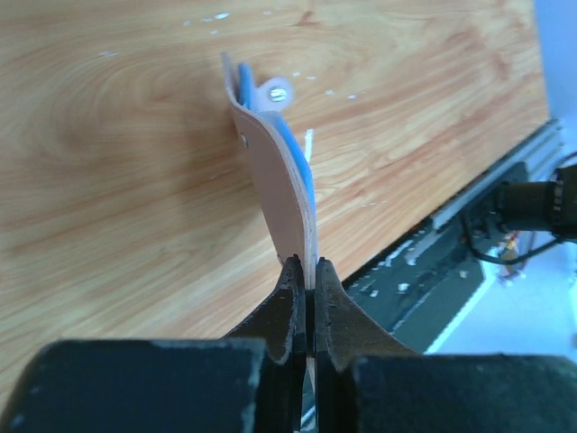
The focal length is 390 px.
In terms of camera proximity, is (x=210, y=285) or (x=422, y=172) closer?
(x=210, y=285)

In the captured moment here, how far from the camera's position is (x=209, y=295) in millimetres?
248

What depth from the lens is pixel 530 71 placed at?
0.574 m

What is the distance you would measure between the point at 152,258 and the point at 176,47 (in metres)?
0.124

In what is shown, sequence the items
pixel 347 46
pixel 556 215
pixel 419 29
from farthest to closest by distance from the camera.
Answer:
pixel 556 215 → pixel 419 29 → pixel 347 46

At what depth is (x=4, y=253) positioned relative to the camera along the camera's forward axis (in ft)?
0.609

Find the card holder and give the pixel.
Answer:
(282,203)

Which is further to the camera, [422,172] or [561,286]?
[561,286]

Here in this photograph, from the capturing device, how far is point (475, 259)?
455 mm

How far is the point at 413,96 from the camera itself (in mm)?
381

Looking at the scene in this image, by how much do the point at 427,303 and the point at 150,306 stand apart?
283 millimetres

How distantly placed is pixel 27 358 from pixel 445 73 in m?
0.439

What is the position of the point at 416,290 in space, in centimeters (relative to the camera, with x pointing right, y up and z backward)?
(12.9, -7.5, -38.3)

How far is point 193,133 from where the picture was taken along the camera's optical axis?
24.1cm

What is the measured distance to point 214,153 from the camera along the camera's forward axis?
25.0 centimetres

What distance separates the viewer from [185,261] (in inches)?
9.39

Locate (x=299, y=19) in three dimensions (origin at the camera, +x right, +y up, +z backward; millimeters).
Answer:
(9, 147, -292)

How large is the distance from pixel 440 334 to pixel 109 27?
39.7 cm
